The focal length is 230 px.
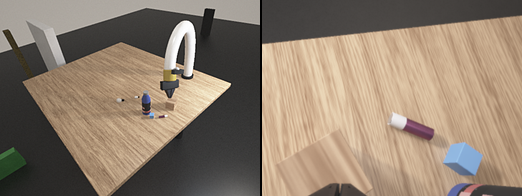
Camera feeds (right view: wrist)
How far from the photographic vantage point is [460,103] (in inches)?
11.71

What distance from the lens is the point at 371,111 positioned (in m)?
0.251

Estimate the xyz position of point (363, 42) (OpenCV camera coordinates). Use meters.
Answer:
(-0.035, -0.067, 0.274)

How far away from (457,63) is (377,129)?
5.69 inches

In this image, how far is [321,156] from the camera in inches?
6.59

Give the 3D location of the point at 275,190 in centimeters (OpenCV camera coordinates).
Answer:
(-10.6, 8.4, 19.4)

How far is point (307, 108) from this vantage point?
8.90 inches

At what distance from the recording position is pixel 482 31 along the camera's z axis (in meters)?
0.349

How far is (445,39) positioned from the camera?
0.320 meters

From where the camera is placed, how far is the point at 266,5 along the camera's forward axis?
100.0 centimetres

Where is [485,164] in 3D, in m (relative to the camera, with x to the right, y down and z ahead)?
(0.107, 0.079, 0.284)

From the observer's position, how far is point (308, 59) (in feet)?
0.795

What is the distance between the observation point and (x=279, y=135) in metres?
0.208
